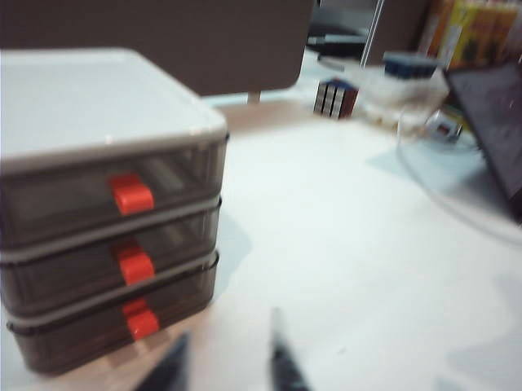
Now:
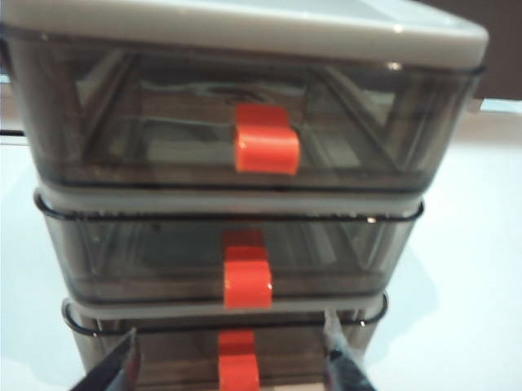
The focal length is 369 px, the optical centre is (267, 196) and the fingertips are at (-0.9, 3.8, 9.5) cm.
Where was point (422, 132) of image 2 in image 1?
[210, 164]
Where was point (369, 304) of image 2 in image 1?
[209, 257]
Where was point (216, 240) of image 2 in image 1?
[109, 252]
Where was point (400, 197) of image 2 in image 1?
[209, 198]
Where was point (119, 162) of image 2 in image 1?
[41, 226]
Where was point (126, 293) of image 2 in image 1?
[53, 302]
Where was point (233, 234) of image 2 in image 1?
[119, 245]
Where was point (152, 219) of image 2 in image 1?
[66, 253]
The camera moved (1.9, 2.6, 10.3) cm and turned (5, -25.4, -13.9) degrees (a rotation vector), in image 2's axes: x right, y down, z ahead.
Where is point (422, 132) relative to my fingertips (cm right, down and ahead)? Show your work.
Match in image 1: (210, 164)
Lens distortion: small
With the camera's turn undone = (210, 164) rotated by (-5, 25.4, 13.9) degrees = (381, 203)
Shift in y = 203 - 132 = 71 px
Pixels from centre = 203 - 196 = 7 px
Depth = (focal length * move down - pixels from centre * move ahead) / shift = (369 * 2.6 - 7 * 10.3) / 71 = (959.4 - 72.1) / 71 = 887.3 / 71 = 12.5 cm
Right of the camera = (x - centre x) * depth / focal length = (422 - 267) * 12.5 / 369 = 5.3 cm
Down from the camera = (y - centre y) * depth / focal length = (132 - 196) * 12.5 / 369 = -2.2 cm
From the fingertips = (right, down, depth) - fingertips = (5.3, -2.2, 12.5) - (-0.9, 3.8, 9.5) = (6.2, -6.0, 3.0) cm
Between the fingers? no
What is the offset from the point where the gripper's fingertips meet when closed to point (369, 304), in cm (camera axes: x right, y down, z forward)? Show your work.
Match in image 1: (209, 257)
Lens distortion: small, but the shift is too small to rely on once the turn is undone
Estimated depth ~ 16.3 cm
Right of the camera = (x - centre x) * depth / focal length = (369 - 267) * 16.3 / 369 = 4.5 cm
Down from the camera = (y - centre y) * depth / focal length = (304 - 196) * 16.3 / 369 = 4.8 cm
From the fingertips = (right, down, depth) - fingertips = (4.5, 4.8, 16.3) - (-0.9, 3.8, 9.5) = (5.4, 1.0, 6.8) cm
Between the fingers? no
